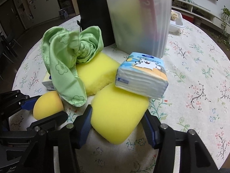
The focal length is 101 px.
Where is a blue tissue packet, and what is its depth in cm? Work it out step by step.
Location: (142, 79)
Endpoints: (118, 66), (168, 82)
Size in pixels = √((168 − 118)² + (82 − 66)²) = 52 px
Real size ≈ 5.1 cm
Distance = focal length × real size / size in pixels = 101 × 5.1 / 52 = 9.9 cm
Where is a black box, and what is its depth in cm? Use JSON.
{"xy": [93, 16], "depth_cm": 15.7}
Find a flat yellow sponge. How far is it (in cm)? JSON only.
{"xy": [117, 115], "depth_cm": 9.6}
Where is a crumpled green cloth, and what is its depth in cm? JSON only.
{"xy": [63, 59], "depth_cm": 9.6}
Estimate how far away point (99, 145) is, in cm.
10.3
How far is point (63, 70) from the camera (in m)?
0.085
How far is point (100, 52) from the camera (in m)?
0.156
